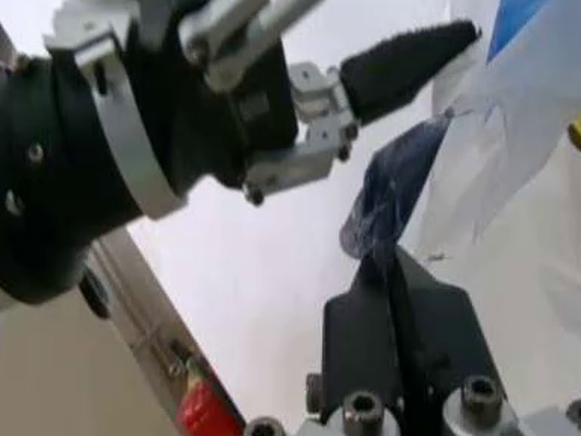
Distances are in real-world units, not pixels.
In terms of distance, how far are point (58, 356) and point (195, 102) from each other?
1976 mm

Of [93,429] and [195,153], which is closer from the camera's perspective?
[195,153]

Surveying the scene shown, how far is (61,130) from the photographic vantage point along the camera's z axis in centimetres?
16.4

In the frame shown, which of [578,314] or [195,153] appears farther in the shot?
[578,314]

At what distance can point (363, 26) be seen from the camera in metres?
0.478

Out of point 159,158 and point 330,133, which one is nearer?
point 159,158

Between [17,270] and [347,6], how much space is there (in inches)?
15.00

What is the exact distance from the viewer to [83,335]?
1996mm

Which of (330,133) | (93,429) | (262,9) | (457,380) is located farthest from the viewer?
(93,429)

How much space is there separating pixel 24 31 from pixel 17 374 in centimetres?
127.9

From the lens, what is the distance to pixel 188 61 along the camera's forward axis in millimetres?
154

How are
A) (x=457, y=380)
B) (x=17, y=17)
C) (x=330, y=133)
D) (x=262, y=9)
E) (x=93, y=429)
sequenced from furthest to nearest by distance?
(x=93, y=429)
(x=17, y=17)
(x=330, y=133)
(x=262, y=9)
(x=457, y=380)

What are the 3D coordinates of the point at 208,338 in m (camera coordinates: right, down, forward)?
(-0.136, 0.152, 0.823)

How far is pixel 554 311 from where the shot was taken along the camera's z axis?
0.446 metres

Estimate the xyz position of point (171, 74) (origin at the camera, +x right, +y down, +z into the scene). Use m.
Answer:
(-0.036, -0.033, 0.159)

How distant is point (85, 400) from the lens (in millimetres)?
1917

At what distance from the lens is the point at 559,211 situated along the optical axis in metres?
0.416

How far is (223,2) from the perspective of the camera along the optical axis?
14.4cm

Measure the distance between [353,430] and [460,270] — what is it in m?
0.440

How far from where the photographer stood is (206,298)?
0.787m

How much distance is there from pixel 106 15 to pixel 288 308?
0.529 m

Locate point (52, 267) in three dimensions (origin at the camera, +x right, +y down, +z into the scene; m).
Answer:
(-0.083, 0.013, 0.178)

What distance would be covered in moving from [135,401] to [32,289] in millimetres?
2037
